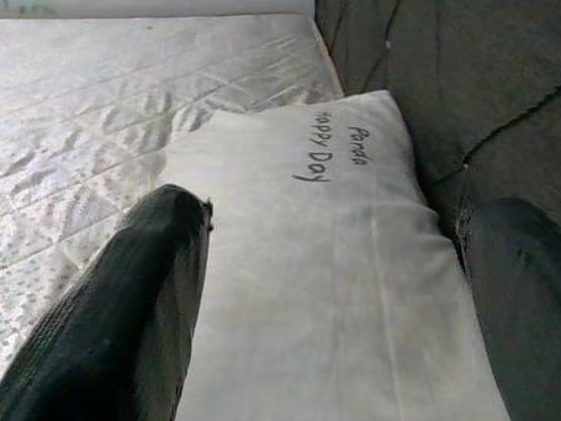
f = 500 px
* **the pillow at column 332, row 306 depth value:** 13.2 inches.
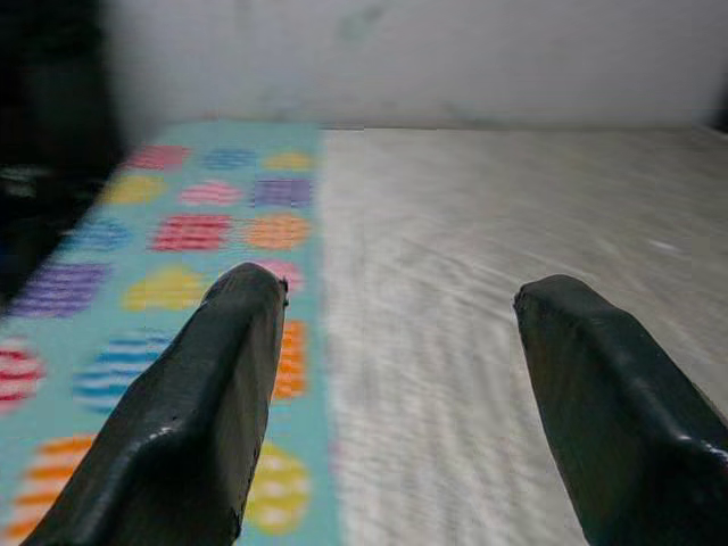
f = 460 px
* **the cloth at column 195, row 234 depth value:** 33.7 inches.
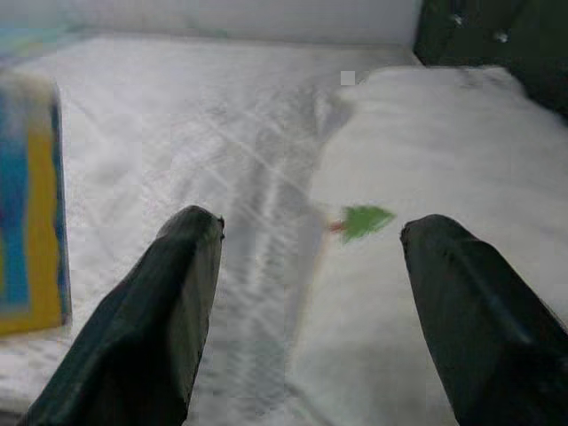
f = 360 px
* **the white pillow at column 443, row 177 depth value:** 11.9 inches.
